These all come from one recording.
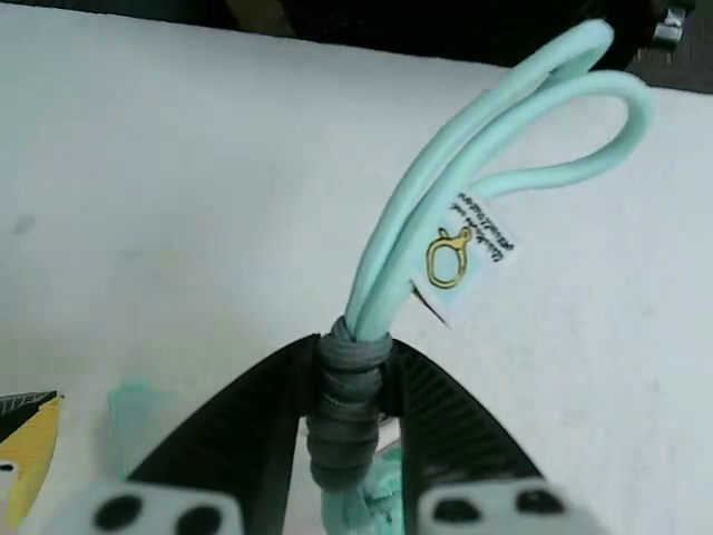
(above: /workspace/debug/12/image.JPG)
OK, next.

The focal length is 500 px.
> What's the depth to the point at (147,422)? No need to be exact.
34 cm
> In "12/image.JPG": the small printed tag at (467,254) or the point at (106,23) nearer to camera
the small printed tag at (467,254)
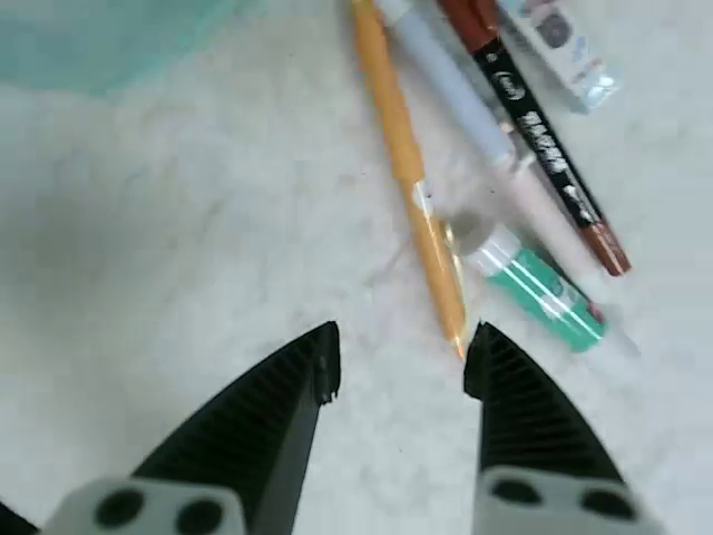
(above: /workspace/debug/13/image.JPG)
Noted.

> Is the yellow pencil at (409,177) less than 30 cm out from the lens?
yes
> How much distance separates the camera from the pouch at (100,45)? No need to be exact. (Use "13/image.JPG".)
17 cm
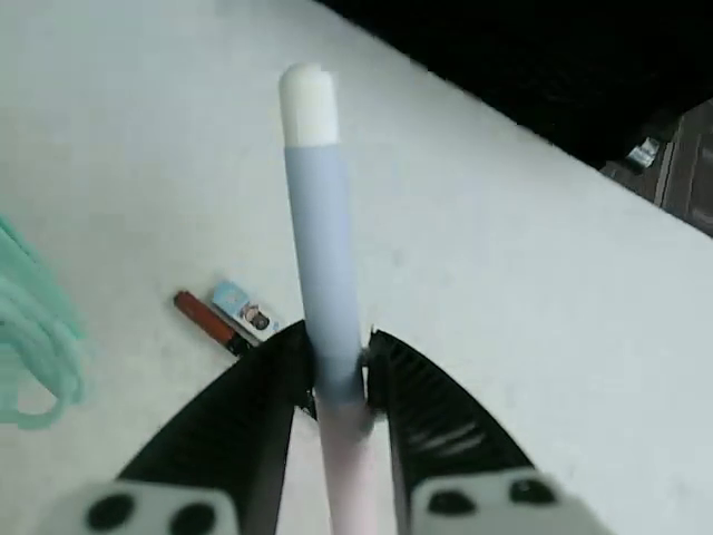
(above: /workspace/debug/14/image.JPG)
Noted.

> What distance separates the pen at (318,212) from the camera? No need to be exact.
12 cm
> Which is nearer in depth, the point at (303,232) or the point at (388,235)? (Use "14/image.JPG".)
the point at (303,232)
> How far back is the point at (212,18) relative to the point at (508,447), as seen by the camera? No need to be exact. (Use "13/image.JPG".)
9 cm
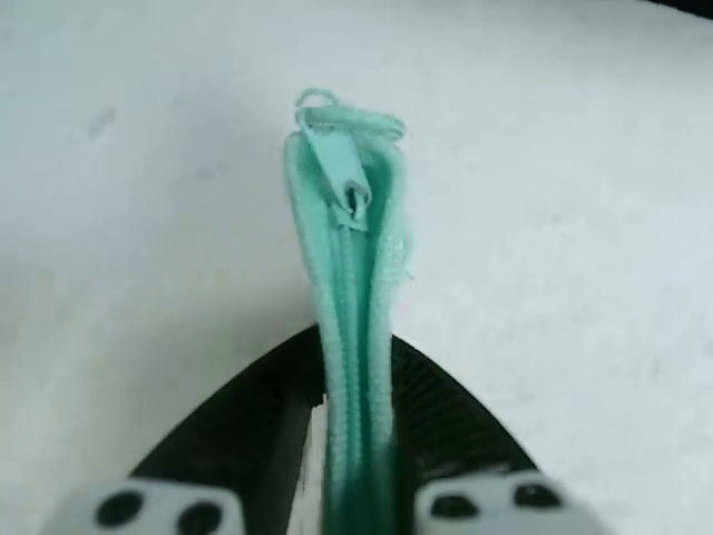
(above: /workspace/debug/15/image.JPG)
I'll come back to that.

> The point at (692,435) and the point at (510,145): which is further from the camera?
the point at (510,145)
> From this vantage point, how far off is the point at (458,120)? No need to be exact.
33 cm
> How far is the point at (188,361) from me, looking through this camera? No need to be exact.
30 cm
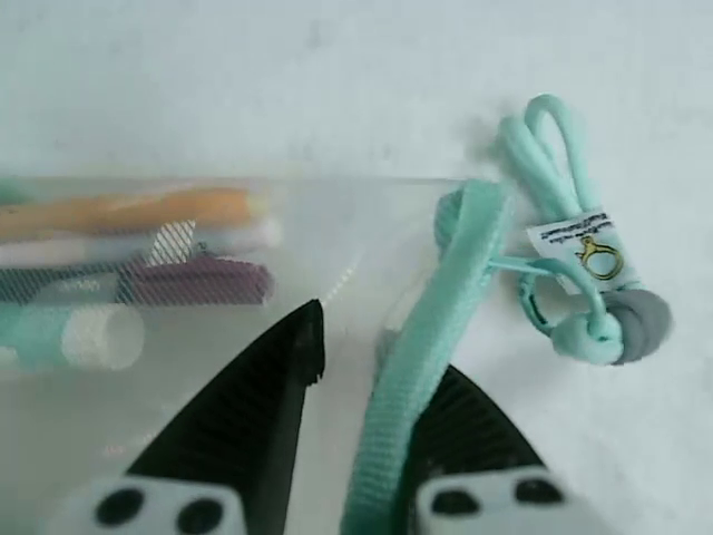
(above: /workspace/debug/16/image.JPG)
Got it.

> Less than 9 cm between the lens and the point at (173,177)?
no
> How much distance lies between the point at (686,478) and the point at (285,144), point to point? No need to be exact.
18 cm
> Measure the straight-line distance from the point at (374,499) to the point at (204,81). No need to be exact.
16 cm
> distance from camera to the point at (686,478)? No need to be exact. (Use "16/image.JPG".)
17 cm
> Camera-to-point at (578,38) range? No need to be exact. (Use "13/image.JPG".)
17 cm
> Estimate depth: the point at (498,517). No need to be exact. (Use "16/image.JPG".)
7 cm
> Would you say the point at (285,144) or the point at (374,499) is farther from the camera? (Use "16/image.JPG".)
the point at (285,144)
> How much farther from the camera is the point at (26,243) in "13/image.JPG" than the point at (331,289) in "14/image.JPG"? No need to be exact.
7 cm
